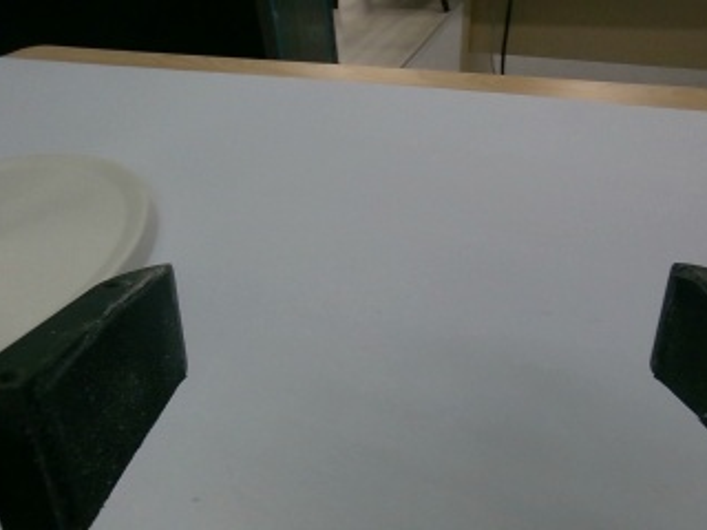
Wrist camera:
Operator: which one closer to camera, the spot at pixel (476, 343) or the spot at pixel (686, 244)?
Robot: The spot at pixel (476, 343).
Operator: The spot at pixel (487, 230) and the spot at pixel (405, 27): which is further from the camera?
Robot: The spot at pixel (405, 27).
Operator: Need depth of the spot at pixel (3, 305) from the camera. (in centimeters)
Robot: 22.8 cm.
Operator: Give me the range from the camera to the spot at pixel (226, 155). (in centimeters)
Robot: 33.6 cm.
